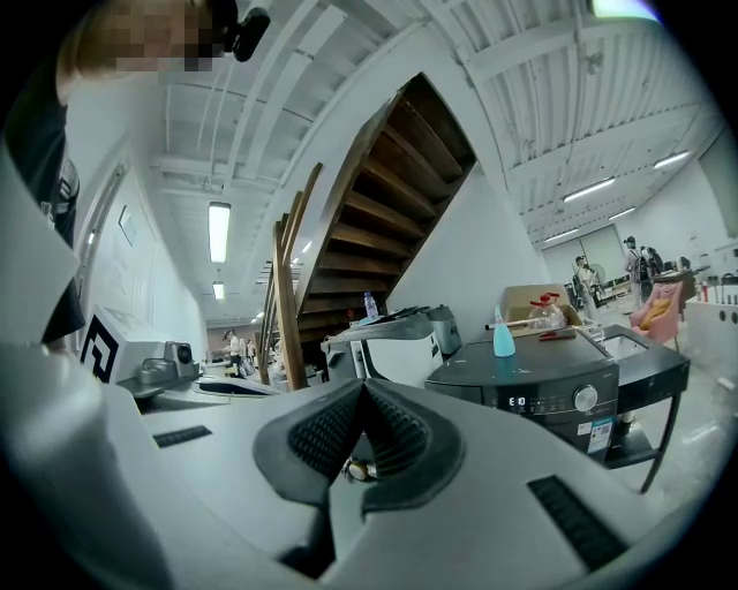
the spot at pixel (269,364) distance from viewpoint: 2.76 metres
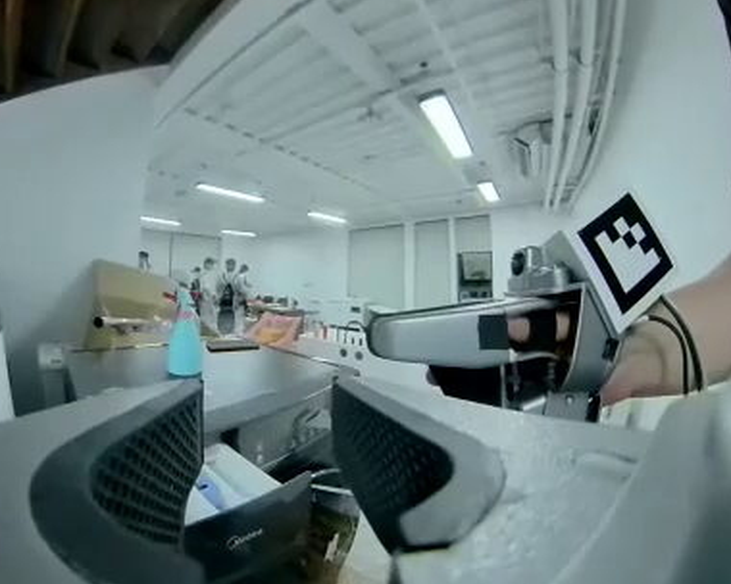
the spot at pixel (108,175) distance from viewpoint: 1.17 metres
